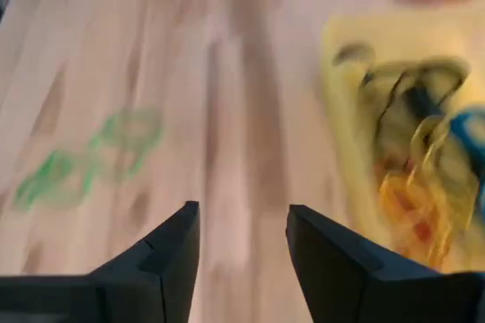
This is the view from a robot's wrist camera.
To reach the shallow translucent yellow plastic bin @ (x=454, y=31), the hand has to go right.
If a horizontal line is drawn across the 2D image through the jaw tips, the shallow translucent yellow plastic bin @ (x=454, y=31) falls above it.
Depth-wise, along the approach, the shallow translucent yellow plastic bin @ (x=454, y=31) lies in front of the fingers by 28.0 cm.
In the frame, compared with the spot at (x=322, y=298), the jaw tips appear higher.
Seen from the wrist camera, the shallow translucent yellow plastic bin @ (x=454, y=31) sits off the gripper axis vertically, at 8.2 cm up.
